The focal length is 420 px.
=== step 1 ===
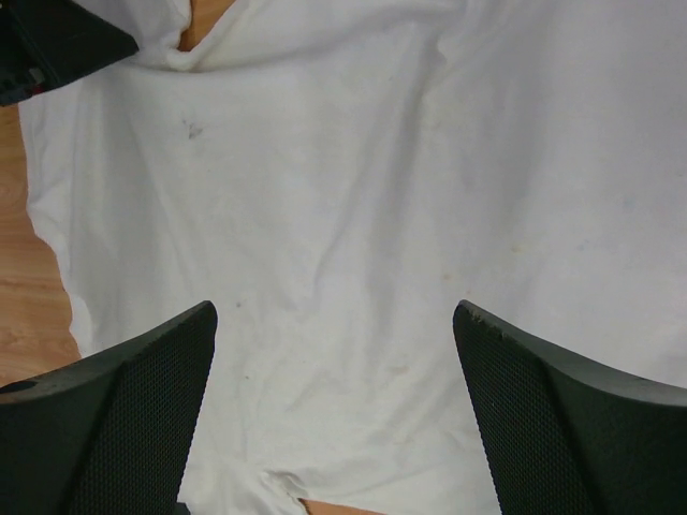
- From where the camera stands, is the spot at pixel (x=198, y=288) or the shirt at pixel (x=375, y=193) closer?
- the shirt at pixel (x=375, y=193)
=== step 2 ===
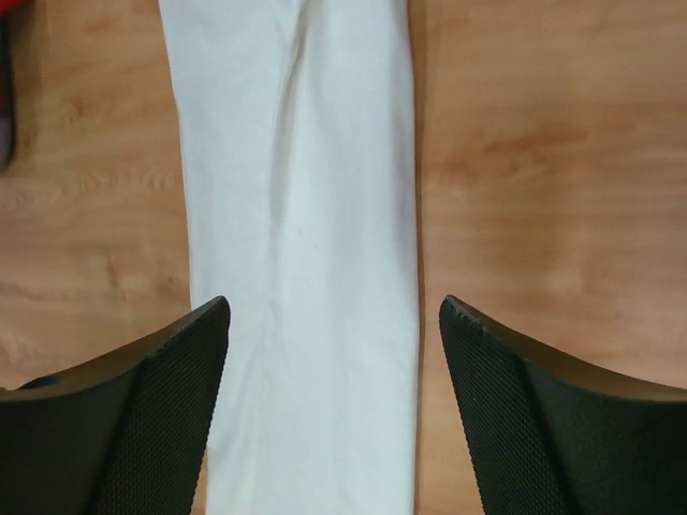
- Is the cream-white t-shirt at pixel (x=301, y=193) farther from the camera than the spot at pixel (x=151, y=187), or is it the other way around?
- the spot at pixel (x=151, y=187)
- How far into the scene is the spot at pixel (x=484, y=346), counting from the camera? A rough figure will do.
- 111 millimeters
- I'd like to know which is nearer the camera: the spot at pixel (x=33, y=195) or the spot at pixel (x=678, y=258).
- the spot at pixel (x=678, y=258)
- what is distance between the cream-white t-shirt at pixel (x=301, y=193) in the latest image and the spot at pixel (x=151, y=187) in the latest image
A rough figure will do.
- 173 millimeters
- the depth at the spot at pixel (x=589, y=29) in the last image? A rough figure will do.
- 218 millimeters
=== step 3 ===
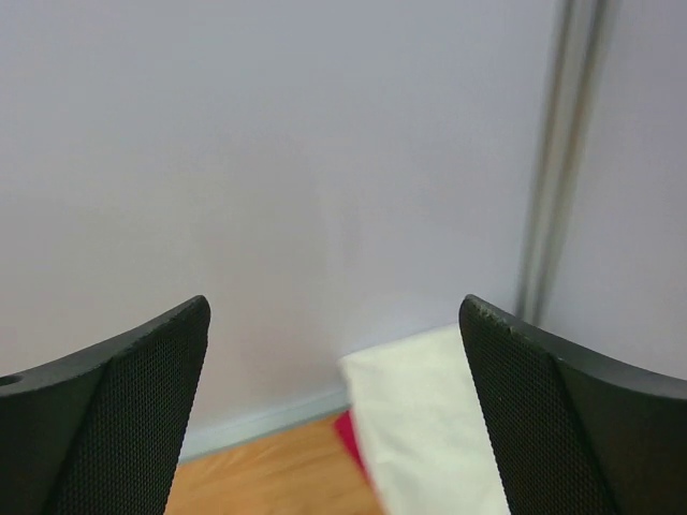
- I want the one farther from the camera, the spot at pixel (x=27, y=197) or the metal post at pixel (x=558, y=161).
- the metal post at pixel (x=558, y=161)
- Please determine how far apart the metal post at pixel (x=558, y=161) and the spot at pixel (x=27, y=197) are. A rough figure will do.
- 456 millimeters
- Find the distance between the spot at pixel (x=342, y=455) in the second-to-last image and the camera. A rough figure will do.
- 319 millimeters
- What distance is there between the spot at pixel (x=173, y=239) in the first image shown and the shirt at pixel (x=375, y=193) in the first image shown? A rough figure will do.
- 211 millimeters
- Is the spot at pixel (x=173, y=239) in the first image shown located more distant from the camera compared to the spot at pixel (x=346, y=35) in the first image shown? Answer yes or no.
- yes
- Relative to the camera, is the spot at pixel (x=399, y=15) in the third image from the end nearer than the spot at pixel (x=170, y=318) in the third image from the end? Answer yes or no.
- yes
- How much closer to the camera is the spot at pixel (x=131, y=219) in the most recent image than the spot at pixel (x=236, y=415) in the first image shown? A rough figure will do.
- 95 millimeters
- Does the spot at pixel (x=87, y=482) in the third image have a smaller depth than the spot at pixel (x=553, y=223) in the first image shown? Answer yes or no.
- yes
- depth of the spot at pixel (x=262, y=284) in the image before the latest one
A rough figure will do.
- 335 millimeters
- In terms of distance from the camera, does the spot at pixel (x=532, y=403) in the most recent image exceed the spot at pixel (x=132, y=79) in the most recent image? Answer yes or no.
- no
